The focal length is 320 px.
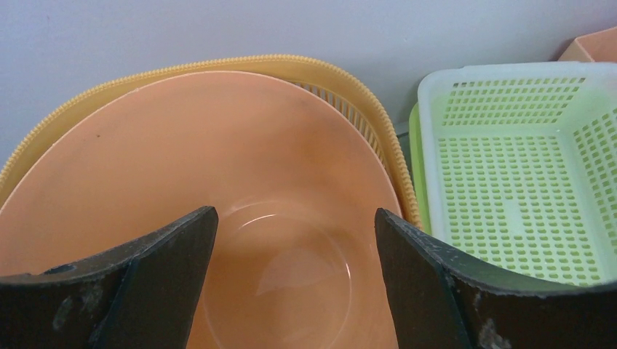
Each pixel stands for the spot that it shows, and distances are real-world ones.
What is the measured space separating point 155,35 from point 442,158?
0.394m

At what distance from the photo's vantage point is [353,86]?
0.183 meters

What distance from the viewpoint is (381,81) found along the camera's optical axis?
41.4 centimetres

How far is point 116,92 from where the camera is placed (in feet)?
0.673

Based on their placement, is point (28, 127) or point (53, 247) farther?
point (28, 127)

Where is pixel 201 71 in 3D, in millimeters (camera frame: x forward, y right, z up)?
(201, -68, 67)

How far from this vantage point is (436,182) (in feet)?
1.147

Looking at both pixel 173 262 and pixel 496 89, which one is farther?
pixel 496 89

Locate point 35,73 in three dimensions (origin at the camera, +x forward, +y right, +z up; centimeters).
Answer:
(26.9, -23.6, 8.9)

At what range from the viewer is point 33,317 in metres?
0.053

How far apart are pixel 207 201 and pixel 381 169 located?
15.3cm

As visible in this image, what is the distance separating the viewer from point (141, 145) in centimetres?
21.4

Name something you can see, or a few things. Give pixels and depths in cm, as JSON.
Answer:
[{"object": "smooth peach bucket", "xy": [218, 167], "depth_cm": 24.4}]

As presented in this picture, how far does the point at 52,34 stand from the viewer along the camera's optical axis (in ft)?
0.804

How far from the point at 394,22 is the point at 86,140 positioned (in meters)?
0.305

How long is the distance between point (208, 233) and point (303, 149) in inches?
3.98

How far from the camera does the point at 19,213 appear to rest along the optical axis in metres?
0.179

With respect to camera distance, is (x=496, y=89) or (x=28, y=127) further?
(x=496, y=89)
